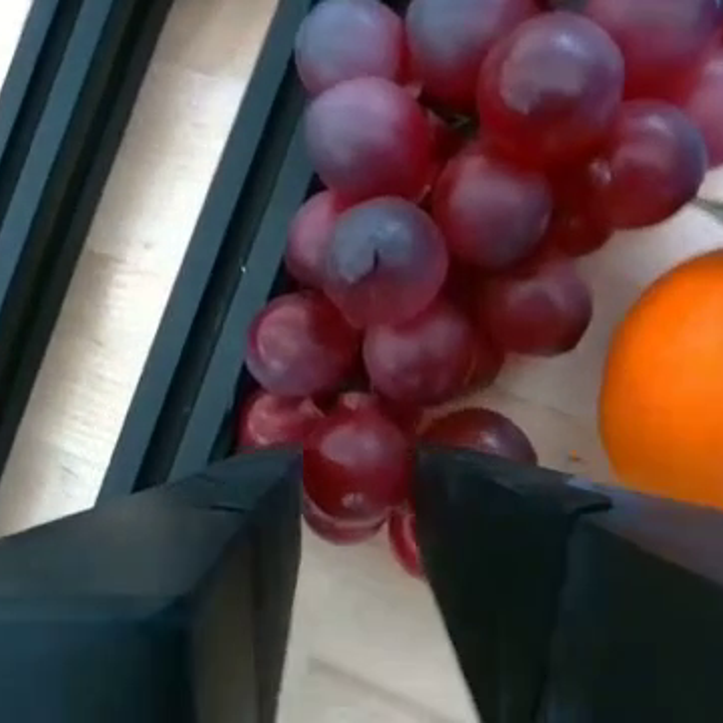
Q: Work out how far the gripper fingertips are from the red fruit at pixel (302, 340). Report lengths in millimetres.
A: 26
